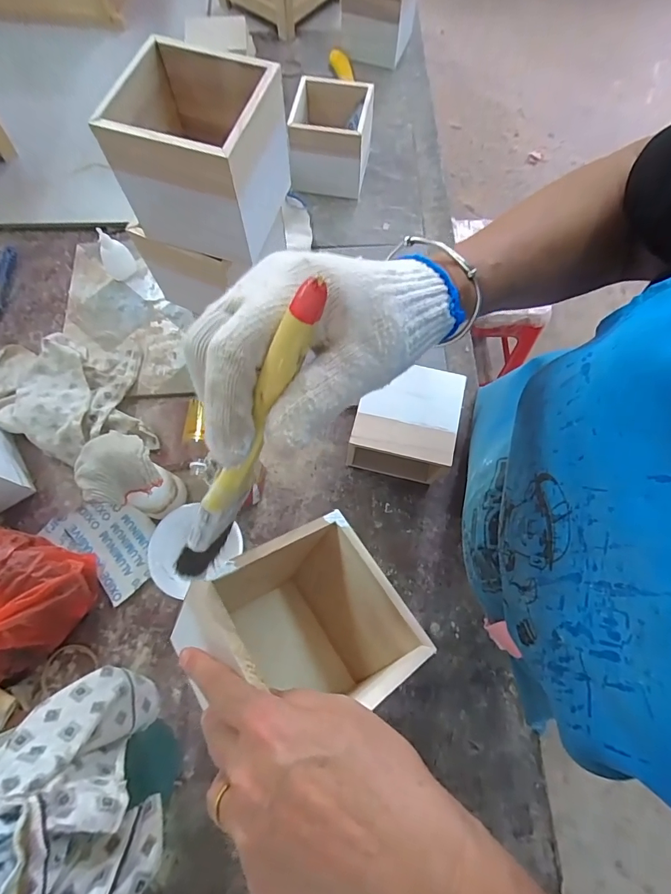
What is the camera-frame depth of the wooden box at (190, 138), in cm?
40.7
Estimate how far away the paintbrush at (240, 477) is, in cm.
19.9
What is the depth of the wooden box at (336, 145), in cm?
73.9
